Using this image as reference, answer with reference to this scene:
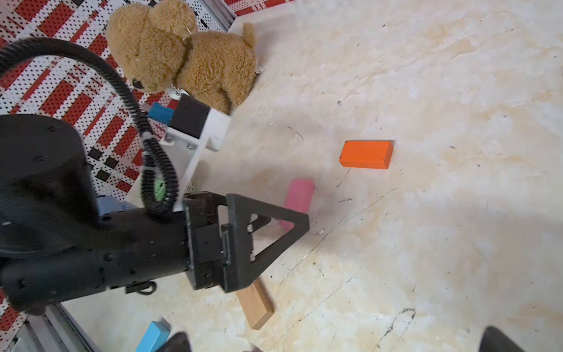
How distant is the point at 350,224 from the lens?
322mm

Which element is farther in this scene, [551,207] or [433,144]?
[433,144]

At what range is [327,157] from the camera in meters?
0.39

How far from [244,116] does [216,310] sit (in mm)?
315

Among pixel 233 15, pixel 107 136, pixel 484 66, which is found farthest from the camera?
pixel 233 15

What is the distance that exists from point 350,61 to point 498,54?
210 millimetres

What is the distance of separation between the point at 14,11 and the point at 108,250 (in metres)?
0.58

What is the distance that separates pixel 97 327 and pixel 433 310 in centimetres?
50.8

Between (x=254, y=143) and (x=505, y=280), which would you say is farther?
(x=254, y=143)

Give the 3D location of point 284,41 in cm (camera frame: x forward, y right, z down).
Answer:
(61.1, 1.2, -25.6)

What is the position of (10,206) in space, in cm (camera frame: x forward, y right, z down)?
(17.7, -13.8, 1.5)

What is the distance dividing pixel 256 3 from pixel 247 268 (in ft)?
2.35

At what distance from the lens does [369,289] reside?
0.28 meters

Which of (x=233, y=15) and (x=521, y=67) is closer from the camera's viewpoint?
(x=521, y=67)

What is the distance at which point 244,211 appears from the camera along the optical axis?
0.23 metres

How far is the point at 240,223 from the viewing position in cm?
23.0

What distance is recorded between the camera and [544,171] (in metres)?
0.23

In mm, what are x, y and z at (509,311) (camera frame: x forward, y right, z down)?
(201, 179, 99)

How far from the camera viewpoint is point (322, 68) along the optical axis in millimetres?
491

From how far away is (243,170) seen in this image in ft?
1.59

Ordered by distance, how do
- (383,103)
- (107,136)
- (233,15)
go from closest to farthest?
(383,103), (107,136), (233,15)

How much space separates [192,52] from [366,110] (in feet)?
1.06

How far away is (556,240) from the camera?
0.661ft
